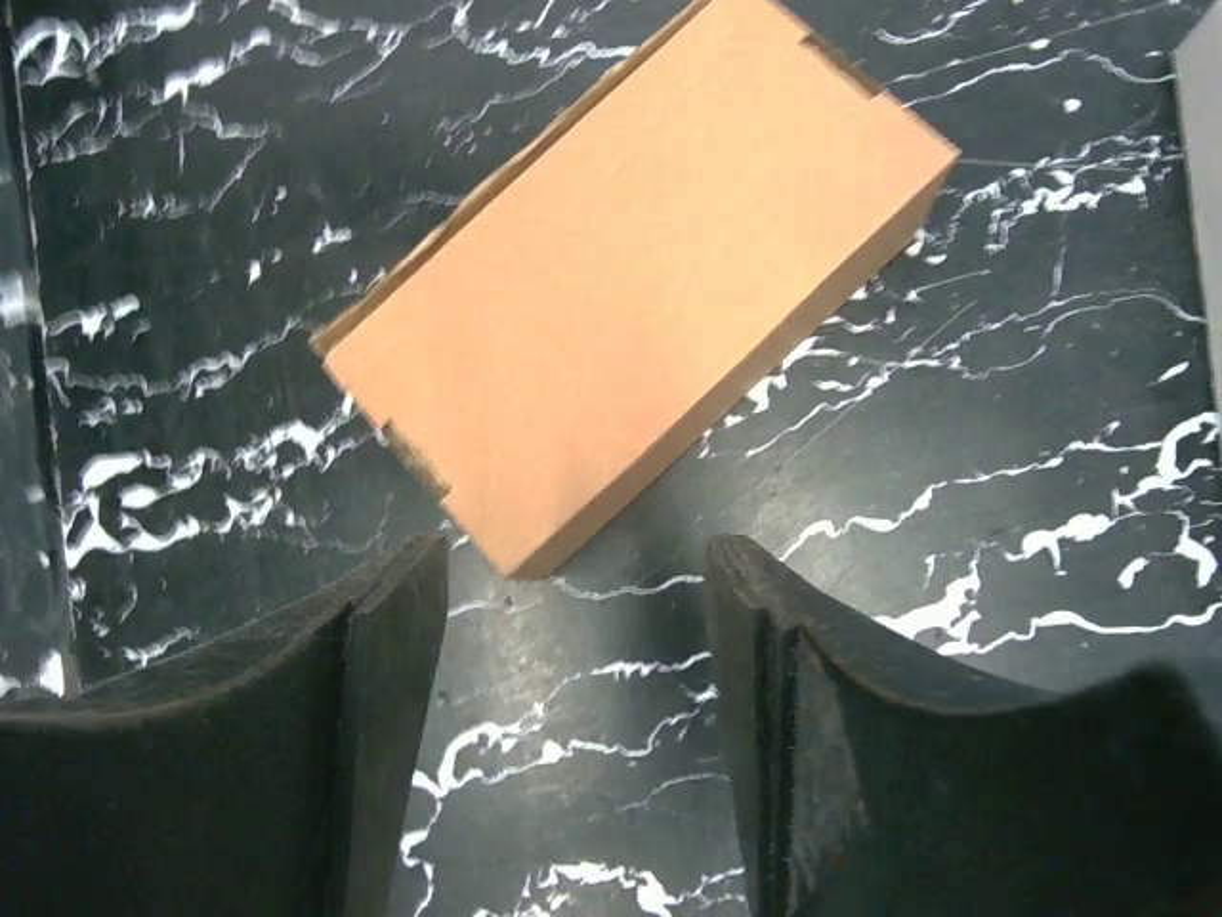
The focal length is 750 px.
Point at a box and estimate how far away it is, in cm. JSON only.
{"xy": [613, 287], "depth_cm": 22.5}
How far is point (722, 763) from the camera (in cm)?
24.9
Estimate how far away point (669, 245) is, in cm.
22.5
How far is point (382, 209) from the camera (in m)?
0.298
